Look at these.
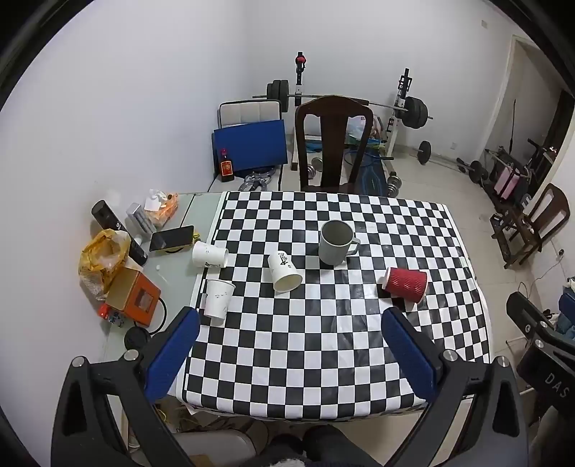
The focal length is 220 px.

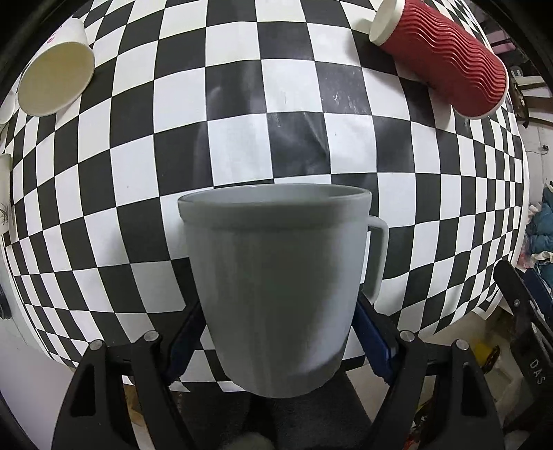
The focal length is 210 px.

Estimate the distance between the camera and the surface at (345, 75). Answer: Roughly 0.133 meters
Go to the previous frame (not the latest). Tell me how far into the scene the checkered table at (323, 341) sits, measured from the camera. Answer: Roughly 0.489 meters
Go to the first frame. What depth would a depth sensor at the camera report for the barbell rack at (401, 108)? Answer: Roughly 1.619 meters
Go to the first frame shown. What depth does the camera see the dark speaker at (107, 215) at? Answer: Roughly 0.429 meters
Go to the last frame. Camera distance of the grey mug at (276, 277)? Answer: Roughly 0.068 meters
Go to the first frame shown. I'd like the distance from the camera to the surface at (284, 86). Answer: Roughly 1.587 meters
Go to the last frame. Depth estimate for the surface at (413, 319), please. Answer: Roughly 0.211 meters
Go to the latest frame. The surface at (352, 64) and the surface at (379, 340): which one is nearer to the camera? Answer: The surface at (379, 340)
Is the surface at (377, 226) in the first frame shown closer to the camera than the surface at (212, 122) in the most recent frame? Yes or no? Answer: No
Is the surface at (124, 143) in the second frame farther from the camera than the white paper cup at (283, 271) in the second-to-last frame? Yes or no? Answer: No
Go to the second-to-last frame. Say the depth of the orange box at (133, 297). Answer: Roughly 0.436 meters
